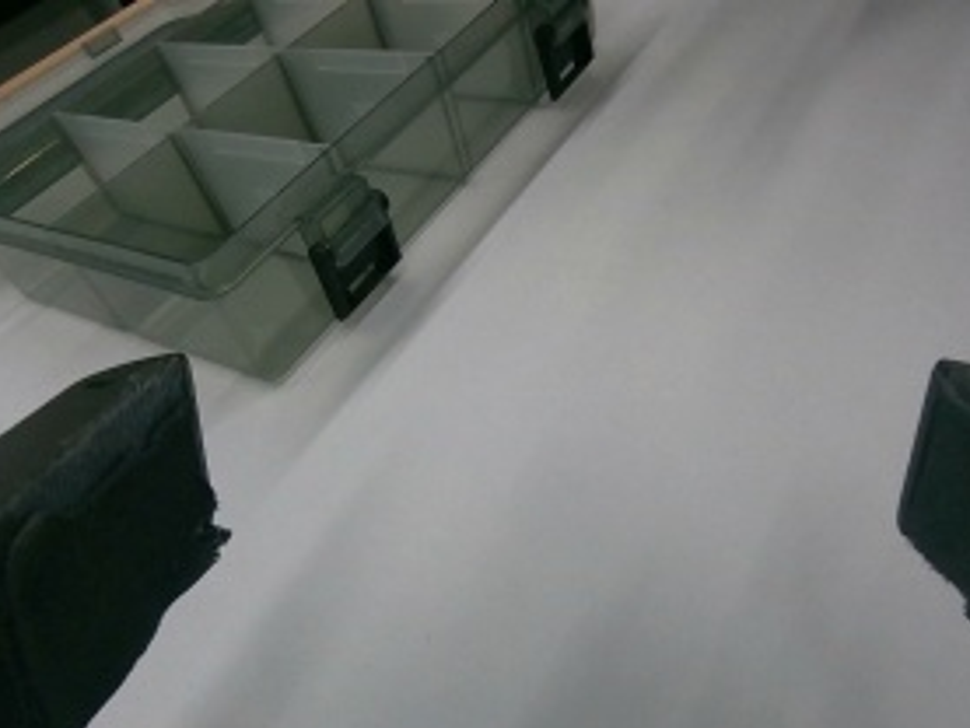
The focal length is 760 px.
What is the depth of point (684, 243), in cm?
20.5
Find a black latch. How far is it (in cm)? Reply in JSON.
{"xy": [355, 253], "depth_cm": 19.6}
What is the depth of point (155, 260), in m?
0.173
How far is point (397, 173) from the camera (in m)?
0.213
